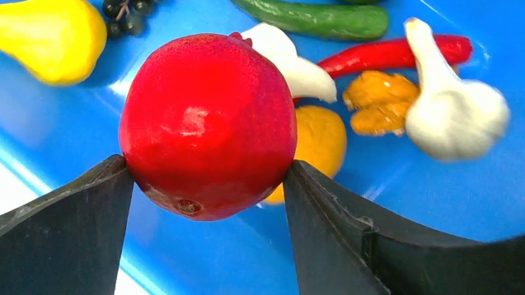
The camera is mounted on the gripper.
Input: Tell me how wide the red ball at column 207, row 125 is.
A: 1.8 centimeters
B: 6.6 centimeters
C: 3.4 centimeters
D: 0.9 centimeters
Output: B
Input: what is distance of the red ball at column 207, row 125 to the camera
A: 7.2 centimeters
B: 11.5 centimeters
Output: B
Input: What's the range from the camera to the blue tub at column 461, row 196?
A: 23.2 centimeters
B: 50.3 centimeters
Output: A
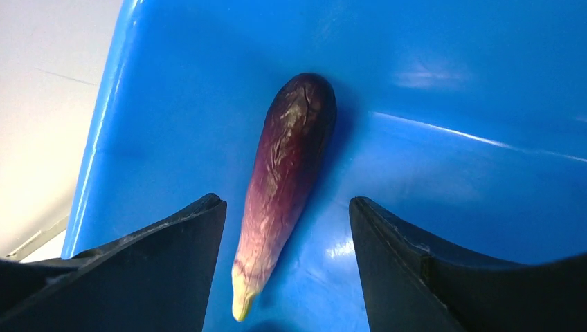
Input: Tell me how wide the purple eggplant at column 291, row 153 is.
A: 9.9 centimeters
B: 3.8 centimeters
C: 6.2 centimeters
D: 16.0 centimeters
Output: B
Input: what is distance of the purple eggplant at column 291, row 153 to the camera
A: 17.5 centimeters
B: 8.2 centimeters
Output: A
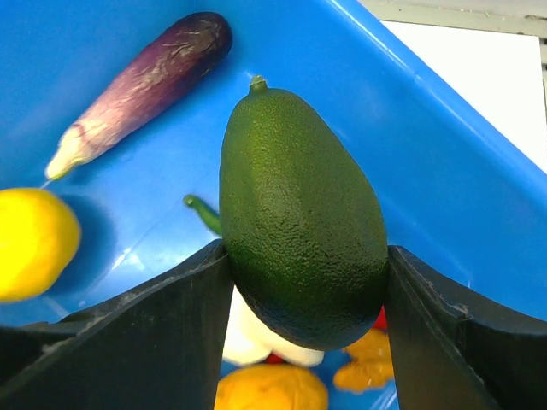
Input: Tell me how wide the dark green avocado at column 301, row 224 is.
A: 2.6 centimeters
B: 5.4 centimeters
C: 23.2 centimeters
D: 11.2 centimeters
Output: B
Input: what is distance of the purple eggplant at column 139, row 81 to the camera
A: 26.7 centimeters
B: 7.5 centimeters
C: 14.2 centimeters
Output: A
